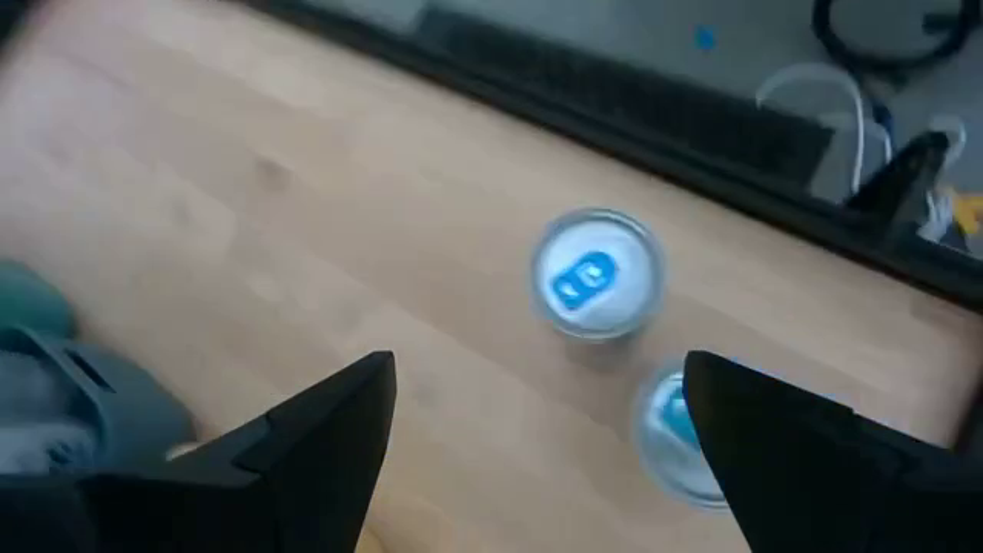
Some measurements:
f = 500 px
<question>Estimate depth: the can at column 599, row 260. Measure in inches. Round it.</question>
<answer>about 7 inches</answer>
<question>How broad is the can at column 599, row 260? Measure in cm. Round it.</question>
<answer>about 5 centimetres</answer>
